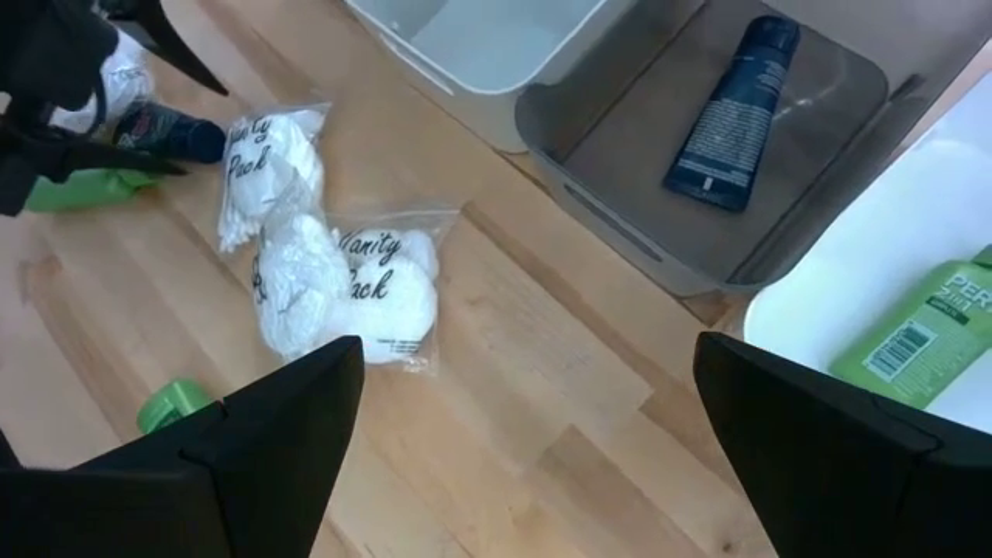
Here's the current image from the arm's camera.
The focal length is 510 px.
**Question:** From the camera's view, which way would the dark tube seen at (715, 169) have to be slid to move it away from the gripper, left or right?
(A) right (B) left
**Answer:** A

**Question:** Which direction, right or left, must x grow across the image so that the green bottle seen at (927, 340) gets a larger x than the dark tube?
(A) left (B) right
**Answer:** B

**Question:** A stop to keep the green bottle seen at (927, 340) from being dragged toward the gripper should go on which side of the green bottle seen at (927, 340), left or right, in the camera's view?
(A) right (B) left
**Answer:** B

